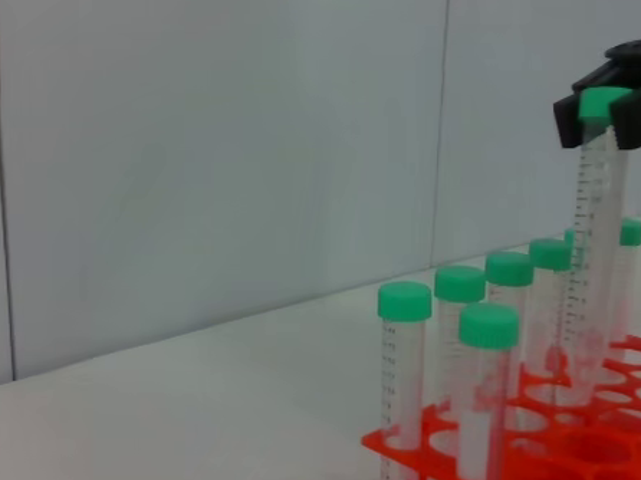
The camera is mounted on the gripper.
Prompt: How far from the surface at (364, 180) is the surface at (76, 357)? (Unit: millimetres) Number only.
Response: 270

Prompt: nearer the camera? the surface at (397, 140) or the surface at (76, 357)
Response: surface at (76, 357)

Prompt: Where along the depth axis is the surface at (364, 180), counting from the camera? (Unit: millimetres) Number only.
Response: 706

